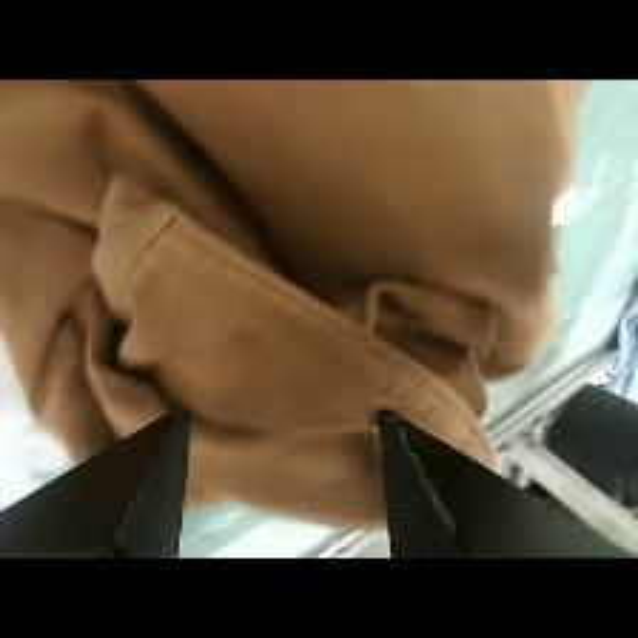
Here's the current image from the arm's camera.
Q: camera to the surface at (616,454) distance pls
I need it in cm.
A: That's 59.4 cm.
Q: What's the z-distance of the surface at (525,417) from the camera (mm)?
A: Close to 590 mm.
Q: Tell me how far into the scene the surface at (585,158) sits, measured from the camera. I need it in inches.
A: The depth is 19.8 in.
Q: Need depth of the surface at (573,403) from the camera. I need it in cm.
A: 65.6 cm, roughly.
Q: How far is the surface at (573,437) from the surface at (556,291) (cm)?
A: Around 15.7 cm.
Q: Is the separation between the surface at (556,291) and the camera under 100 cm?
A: yes
